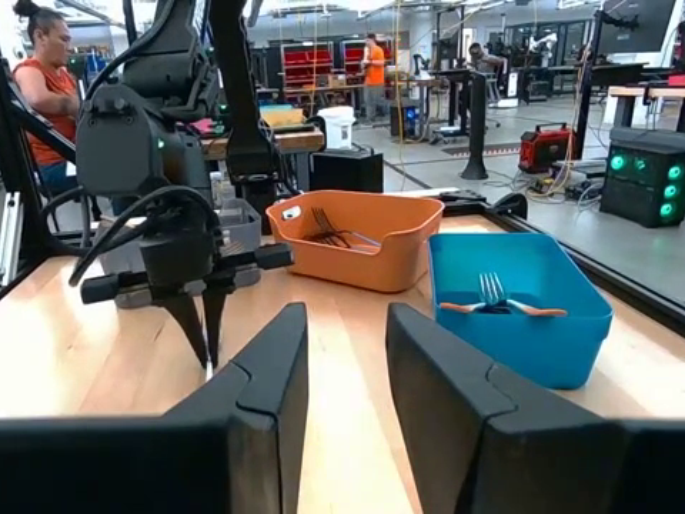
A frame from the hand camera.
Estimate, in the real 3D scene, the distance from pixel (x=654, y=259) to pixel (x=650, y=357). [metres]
2.793

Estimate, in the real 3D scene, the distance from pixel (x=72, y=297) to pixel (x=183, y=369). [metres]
0.252

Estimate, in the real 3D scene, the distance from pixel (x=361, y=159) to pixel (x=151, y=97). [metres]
2.481

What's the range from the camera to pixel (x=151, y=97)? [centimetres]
37.1

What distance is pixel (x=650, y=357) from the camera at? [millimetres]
406

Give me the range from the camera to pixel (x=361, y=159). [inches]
110.1

